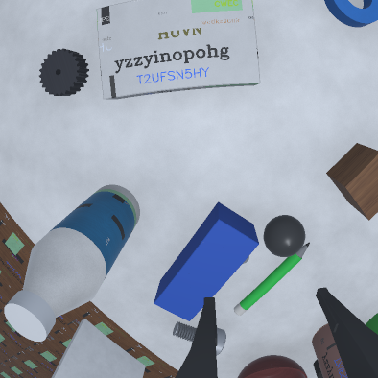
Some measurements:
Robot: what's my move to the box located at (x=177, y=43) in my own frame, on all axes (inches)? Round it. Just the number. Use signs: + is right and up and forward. [-2, 6, 4]
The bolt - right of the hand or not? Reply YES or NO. NO
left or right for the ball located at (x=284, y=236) right
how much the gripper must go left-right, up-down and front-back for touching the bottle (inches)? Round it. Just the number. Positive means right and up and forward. [-5, 1, 1]
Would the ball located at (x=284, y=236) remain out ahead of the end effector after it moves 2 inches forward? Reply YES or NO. YES
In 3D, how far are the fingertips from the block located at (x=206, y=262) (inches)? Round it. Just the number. 4
